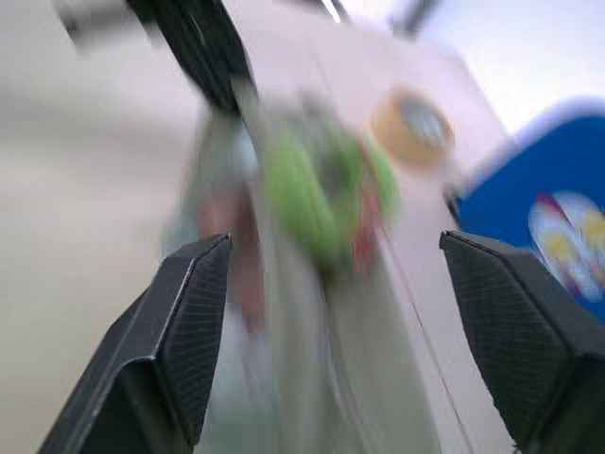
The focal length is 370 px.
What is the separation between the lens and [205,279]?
8.0 centimetres

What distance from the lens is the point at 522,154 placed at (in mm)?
370

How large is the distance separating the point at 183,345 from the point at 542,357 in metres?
0.061

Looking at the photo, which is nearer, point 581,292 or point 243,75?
point 243,75

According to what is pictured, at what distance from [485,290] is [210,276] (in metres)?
0.060

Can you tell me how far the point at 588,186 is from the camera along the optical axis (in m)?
0.321

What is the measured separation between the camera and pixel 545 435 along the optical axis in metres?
0.065

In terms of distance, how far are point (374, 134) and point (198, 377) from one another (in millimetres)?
457

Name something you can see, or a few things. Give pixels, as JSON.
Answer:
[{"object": "keychain", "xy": [320, 199]}]

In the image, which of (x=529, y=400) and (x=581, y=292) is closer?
(x=529, y=400)

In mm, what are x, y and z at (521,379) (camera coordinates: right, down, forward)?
(40, 28, 67)

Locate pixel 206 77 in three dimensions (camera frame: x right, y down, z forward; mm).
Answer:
(-45, -73, 181)

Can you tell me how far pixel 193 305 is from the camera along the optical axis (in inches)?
2.80

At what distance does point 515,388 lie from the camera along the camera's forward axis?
69 millimetres

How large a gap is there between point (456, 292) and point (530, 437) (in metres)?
0.037

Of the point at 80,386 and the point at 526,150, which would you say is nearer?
the point at 80,386

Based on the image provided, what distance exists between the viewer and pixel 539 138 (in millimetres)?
356

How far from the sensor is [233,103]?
18.8 centimetres
